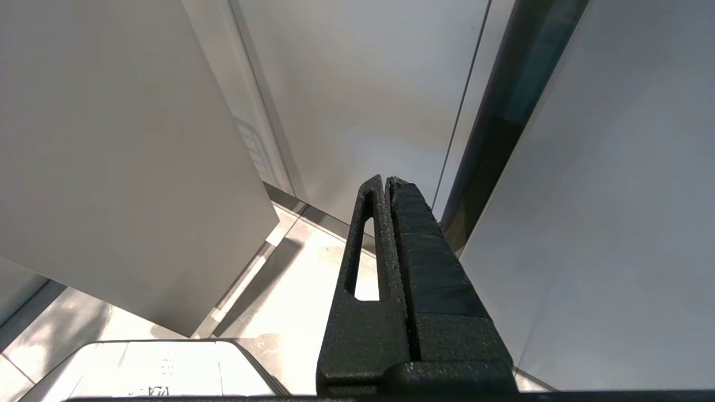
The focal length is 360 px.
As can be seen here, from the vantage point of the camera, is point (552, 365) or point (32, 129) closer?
point (32, 129)

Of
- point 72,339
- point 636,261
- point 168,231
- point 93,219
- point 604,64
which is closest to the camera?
point 604,64

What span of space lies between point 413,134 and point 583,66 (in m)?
0.23

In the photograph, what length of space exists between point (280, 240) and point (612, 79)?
2.506 ft

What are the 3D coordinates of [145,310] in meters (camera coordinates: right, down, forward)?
(-0.336, 0.170, 0.565)

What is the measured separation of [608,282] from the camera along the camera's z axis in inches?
13.38

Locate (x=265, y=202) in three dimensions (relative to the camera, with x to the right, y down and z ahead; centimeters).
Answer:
(-19.0, 0.1, 73.4)

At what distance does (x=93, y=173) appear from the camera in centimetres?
38.5

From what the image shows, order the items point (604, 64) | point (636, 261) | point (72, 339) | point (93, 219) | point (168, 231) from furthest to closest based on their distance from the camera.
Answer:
point (72, 339) > point (168, 231) > point (93, 219) > point (636, 261) > point (604, 64)

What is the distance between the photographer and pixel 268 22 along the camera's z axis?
0.42m

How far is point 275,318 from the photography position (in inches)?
31.23

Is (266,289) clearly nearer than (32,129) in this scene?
No

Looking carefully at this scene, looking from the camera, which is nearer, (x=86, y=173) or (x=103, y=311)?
(x=86, y=173)

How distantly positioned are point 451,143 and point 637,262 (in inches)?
8.23

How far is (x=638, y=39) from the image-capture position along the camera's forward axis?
0.19 m

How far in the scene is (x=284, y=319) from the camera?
0.79m

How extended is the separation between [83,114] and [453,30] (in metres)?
0.36

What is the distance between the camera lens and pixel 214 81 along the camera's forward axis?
47.6 cm

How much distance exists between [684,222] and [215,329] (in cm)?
81.2

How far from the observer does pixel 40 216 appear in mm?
359

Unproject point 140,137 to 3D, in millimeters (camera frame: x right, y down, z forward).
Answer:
(-252, -75, 414)

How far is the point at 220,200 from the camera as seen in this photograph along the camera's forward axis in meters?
0.60

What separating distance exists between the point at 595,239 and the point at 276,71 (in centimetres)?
42.1
